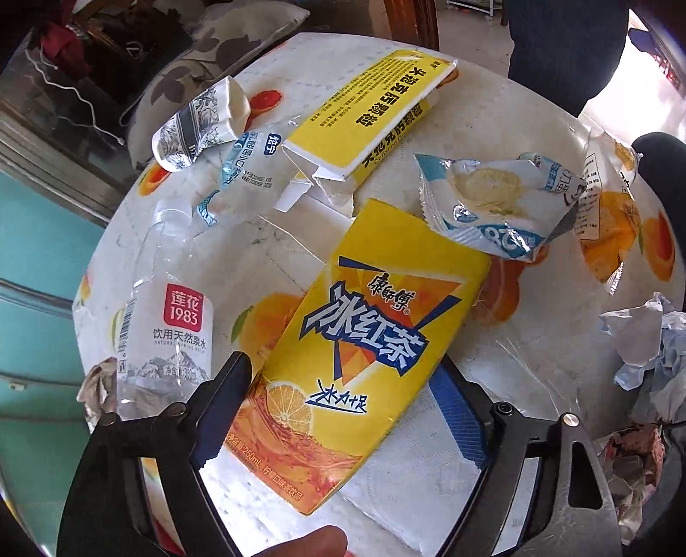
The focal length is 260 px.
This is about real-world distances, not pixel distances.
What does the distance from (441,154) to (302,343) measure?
13.8 centimetres

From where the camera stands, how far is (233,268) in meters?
0.162

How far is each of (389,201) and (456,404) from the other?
111 millimetres

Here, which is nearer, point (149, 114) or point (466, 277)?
point (466, 277)

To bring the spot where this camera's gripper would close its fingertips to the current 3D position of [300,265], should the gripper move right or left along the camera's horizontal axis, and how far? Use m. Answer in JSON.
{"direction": "left", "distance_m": 0.021}

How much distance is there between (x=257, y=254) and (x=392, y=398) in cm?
11.7

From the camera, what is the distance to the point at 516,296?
112 mm

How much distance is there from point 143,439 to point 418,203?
6.49 inches

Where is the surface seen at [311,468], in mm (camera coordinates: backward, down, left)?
(-86, 74, 11)

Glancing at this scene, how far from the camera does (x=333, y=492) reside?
3.23 inches

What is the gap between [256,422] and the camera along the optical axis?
97 millimetres

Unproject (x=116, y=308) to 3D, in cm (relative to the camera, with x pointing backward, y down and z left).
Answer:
(-19.7, 2.7, 22.5)

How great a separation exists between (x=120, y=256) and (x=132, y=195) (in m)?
0.085

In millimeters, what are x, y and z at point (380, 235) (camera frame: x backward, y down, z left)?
(-101, -18, -17)

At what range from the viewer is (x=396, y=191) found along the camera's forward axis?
145 millimetres

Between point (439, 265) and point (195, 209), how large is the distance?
19.1cm

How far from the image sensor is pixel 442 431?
0.350 feet

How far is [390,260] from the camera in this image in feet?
0.321

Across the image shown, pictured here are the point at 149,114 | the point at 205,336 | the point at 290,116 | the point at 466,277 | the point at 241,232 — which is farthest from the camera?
the point at 149,114

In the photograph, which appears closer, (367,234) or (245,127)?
(367,234)

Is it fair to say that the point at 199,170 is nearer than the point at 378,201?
No

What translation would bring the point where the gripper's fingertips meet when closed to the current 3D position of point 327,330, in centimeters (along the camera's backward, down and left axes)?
(3.3, -1.7, 0.4)

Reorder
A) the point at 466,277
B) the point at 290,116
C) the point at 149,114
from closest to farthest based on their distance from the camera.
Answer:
the point at 466,277 → the point at 290,116 → the point at 149,114

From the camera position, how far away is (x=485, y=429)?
0.201 ft

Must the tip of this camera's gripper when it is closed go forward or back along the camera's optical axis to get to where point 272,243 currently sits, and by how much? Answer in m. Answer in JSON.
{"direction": "forward", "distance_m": 0.028}

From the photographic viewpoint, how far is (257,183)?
16.6cm

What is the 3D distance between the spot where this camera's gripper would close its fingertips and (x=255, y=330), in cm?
5.1
